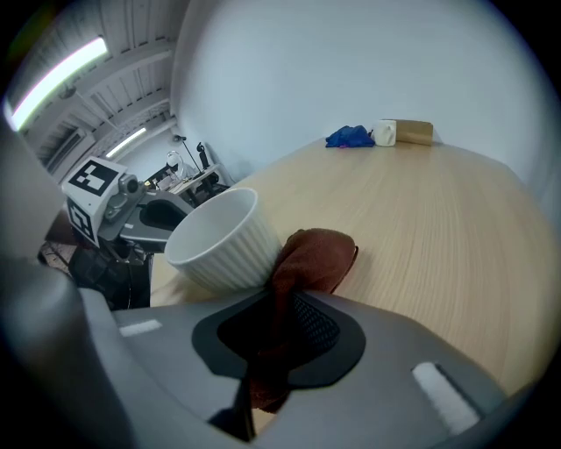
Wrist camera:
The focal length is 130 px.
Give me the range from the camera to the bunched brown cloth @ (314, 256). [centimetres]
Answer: 11.2 centimeters
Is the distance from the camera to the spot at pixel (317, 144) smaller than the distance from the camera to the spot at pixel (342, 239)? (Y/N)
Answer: N
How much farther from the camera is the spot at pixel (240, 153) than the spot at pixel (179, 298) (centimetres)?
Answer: 148.7 centimeters
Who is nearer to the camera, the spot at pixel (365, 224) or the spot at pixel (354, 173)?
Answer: the spot at pixel (365, 224)
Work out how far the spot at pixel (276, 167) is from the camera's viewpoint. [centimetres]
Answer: 49.1 centimeters
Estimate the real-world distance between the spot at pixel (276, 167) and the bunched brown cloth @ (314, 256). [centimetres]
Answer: 45.2 centimeters
